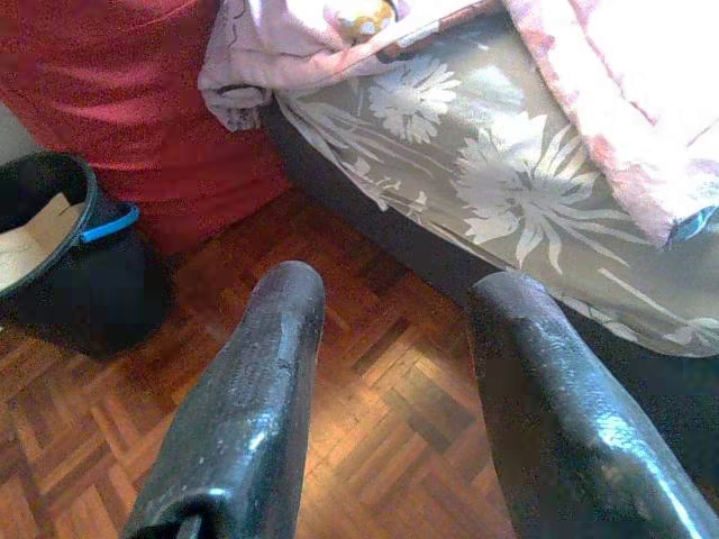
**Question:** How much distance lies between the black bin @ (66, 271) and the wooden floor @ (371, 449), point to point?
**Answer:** 0.508 m.

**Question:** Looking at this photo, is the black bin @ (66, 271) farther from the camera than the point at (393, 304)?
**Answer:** No.

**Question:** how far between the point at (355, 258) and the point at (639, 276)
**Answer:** 0.527 m.

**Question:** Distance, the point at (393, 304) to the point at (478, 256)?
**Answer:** 0.279 m.

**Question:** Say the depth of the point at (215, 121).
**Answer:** 0.799 m.

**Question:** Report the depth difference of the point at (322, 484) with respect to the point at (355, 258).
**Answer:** -0.173 m.

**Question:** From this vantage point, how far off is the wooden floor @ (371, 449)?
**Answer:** 0.672 m.

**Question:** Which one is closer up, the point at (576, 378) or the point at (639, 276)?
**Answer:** The point at (576, 378).

